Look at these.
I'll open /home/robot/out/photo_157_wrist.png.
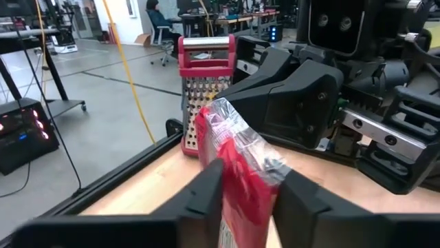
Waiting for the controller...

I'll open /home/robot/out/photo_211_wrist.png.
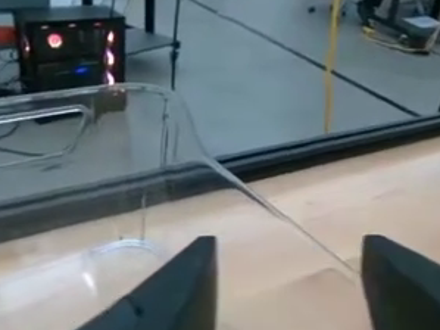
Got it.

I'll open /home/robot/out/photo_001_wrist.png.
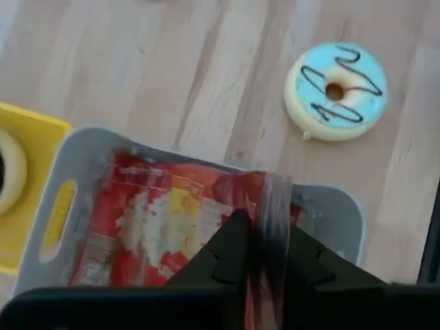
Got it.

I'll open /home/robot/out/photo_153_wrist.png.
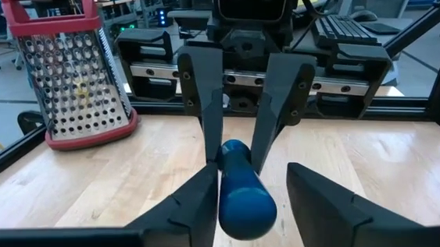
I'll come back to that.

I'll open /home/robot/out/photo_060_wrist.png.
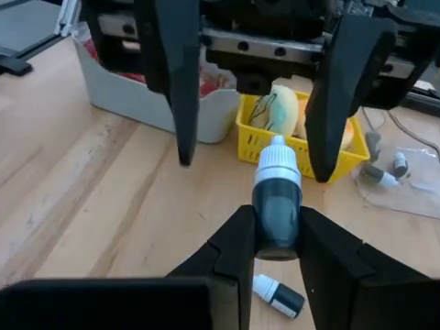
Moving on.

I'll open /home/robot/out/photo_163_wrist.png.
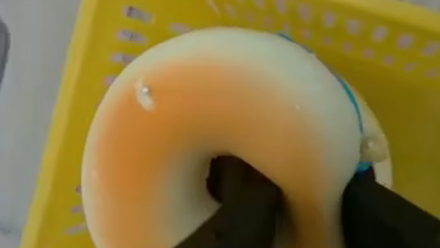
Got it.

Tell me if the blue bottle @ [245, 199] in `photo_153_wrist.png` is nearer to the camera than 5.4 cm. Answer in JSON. {"value": false}
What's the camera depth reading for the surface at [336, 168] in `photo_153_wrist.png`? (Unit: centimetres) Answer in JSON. {"value_cm": 35.8}
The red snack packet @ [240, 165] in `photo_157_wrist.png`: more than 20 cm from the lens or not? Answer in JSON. {"value": false}
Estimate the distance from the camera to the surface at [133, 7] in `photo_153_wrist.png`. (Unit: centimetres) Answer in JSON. {"value_cm": 471.5}
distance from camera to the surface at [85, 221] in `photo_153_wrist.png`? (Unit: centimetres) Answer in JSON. {"value_cm": 30.4}
